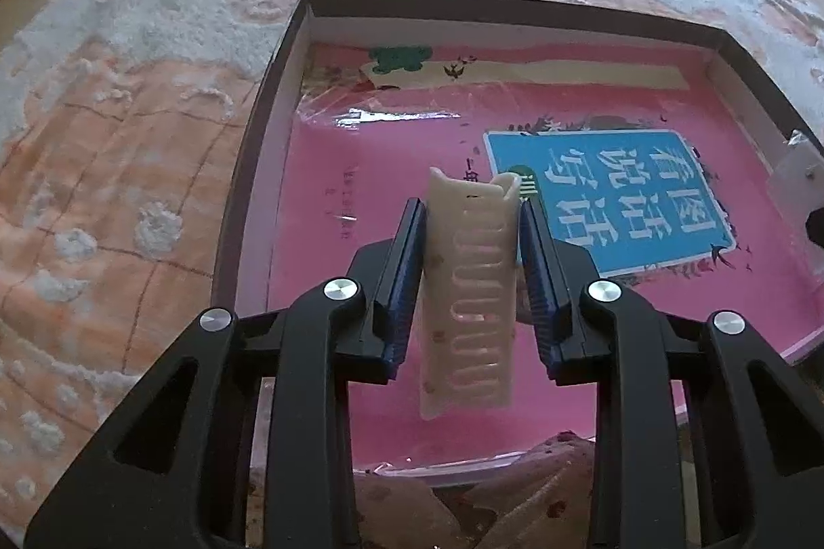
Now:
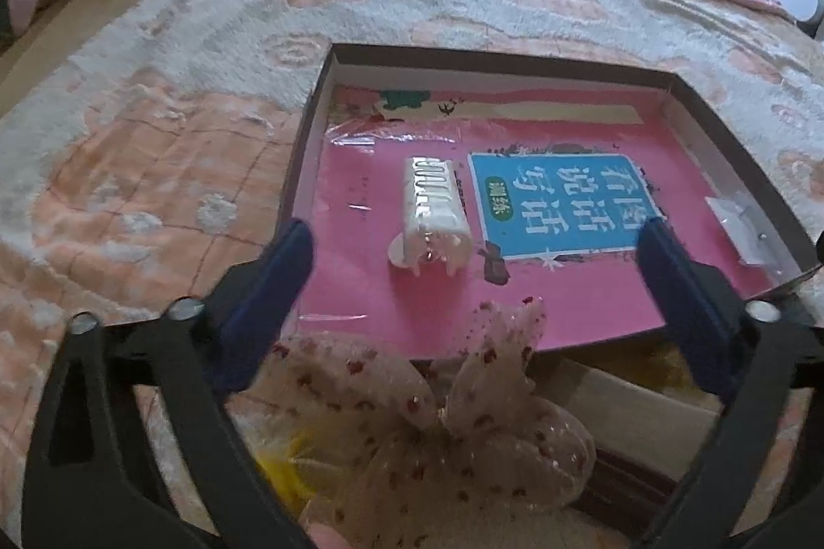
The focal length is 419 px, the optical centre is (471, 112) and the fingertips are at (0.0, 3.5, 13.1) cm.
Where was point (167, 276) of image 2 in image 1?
[101, 321]
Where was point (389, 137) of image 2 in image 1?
[380, 112]
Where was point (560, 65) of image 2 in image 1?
[589, 14]
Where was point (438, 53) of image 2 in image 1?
out of view
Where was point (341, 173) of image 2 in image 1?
[316, 166]
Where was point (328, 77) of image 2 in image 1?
[299, 35]
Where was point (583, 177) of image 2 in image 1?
[631, 163]
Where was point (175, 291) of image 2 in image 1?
[113, 342]
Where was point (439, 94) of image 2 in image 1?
[444, 52]
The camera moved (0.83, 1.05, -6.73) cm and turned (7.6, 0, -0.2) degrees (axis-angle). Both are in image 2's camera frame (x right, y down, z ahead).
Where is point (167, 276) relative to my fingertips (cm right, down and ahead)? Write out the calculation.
Same point in image 1: (101, 321)
Lens distortion: too large to triangulate
Depth by eye: about 15.2 cm
Right of the camera: about -14.9 cm
Down from the camera: about 8.0 cm
From the fingertips = (right, down, depth) - fingertips = (-14.9, 8.0, 15.2) - (0.0, 3.5, 13.1) = (-14.9, 4.5, 2.1) cm
Is that point where the fingertips would close? no
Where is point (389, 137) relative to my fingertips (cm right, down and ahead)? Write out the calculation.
Same point in image 1: (380, 112)
Lens distortion: small
Corrected for the turn = (380, 112) rotated by (-7.6, 0, 0.2) degrees = (379, 168)
Shift in y = 168 - 137 = 31 px
Pixels from centre = 168 - 112 = 56 px
Depth = (focal length * move down - pixels from centre * move ahead) / shift = (419 * 1.05 - 56 * (-6.73)) / 31 = (439.95 - (-376.88)) / 31 = 816.83 / 31 = 26.3 cm
Right of the camera = (x - centre x) * depth / focal length = (389 - 471) * 26.3 / 419 = -5.1 cm
Down from the camera = (y - centre y) * depth / focal length = (137 - 112) * 26.3 / 419 = 1.6 cm
From the fingertips = (right, down, depth) - fingertips = (-5.1, 1.6, 26.3) - (0.0, 3.5, 13.1) = (-5.1, -1.9, 13.2) cm
Is that point where the fingertips would close? no
